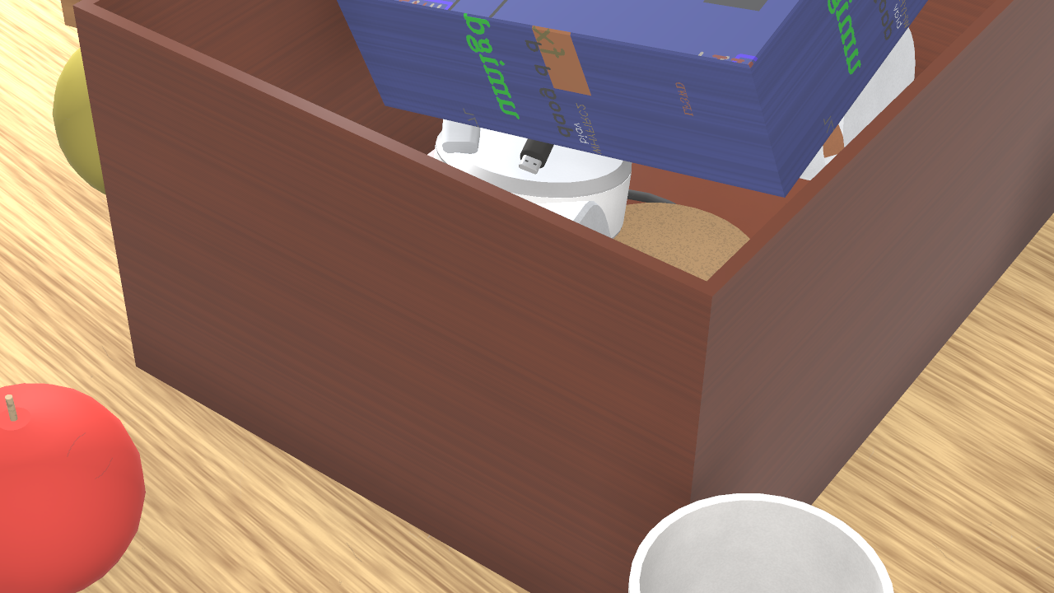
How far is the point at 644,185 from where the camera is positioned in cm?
81.6

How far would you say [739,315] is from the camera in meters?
0.52

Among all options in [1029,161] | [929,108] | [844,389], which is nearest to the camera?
[929,108]

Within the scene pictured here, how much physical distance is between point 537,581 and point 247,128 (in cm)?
18.9

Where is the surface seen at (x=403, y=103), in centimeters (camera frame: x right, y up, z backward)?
(-5.1, 8.0, -72.7)

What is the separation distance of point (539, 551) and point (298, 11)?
24.4 centimetres

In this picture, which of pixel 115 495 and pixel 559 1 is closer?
pixel 115 495

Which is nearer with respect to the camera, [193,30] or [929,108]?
[929,108]

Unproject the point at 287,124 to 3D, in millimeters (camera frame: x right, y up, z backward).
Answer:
(-78, 56, -573)

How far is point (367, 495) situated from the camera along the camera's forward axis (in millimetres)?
664

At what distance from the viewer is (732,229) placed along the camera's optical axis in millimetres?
777

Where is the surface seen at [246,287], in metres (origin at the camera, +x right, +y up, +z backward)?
(-0.102, 0.003, -0.639)

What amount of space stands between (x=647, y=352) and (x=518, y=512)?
11.0cm

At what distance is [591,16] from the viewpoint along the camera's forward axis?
0.63m

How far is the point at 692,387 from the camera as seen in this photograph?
521 millimetres

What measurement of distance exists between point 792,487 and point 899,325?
8.0cm

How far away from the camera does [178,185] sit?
631mm

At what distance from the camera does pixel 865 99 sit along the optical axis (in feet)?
2.31

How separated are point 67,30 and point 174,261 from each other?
12.06 inches

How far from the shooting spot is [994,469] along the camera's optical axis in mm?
683

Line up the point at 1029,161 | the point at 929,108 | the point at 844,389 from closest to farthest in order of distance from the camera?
the point at 929,108, the point at 844,389, the point at 1029,161

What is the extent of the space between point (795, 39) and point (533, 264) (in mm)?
138

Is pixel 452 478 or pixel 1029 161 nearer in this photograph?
pixel 452 478
